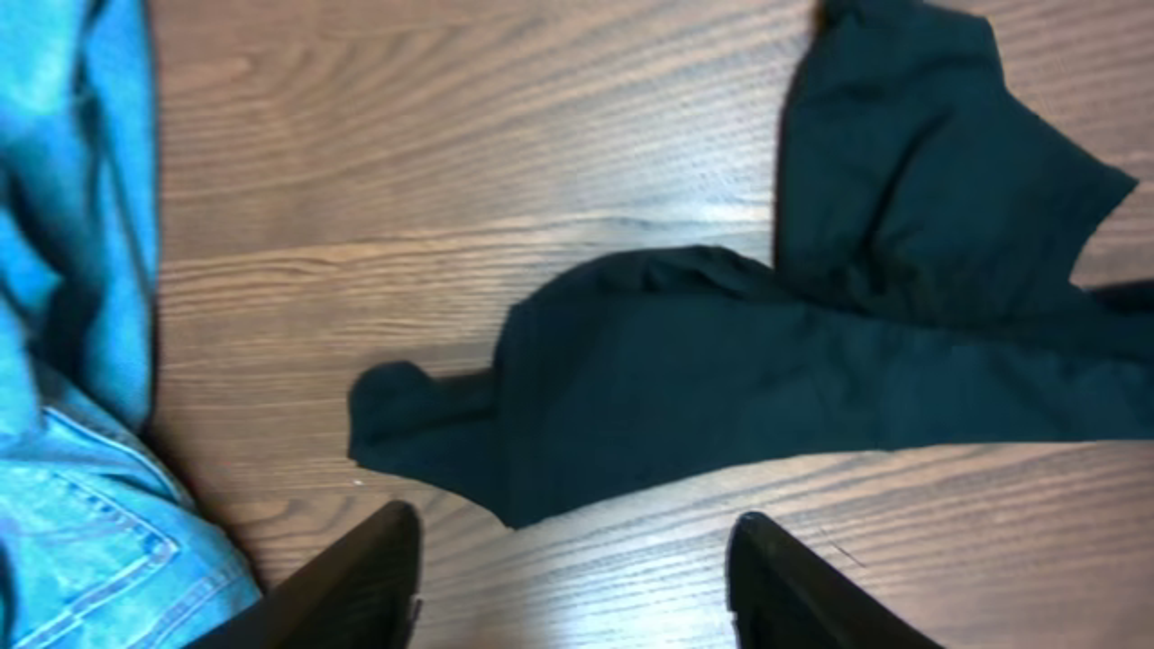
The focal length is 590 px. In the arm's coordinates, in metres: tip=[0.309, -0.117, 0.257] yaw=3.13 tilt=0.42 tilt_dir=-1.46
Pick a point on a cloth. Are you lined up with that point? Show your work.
Cloth: pixel (691, 361)
Going straight down, the gripper lands at: (599, 364)
Error right in the image ≈ 0.055 m
Error up in the image ≈ 0.003 m
Image right, in the arm's axes = (cos(yaw), sin(yaw)) = (cos(3.13), sin(3.13)) = (-1.000, 0.012)
Image up, in the arm's axes = (-sin(yaw), cos(yaw)) = (-0.012, -1.000)
Move = error right × image right + error up × image up = 0.055 × (-1.000, 0.012) + 0.003 × (-0.012, -1.000) = (-0.055, -0.002) m
Goal = tip + move = (0.309, -0.117) + (-0.055, -0.002) = (0.254, -0.119) m
Distance to move = √((-0.055)² + (-0.002)²) = 0.055 m
Lined up (within 0.02 m)? 0.055 ≥ 0.02, so no
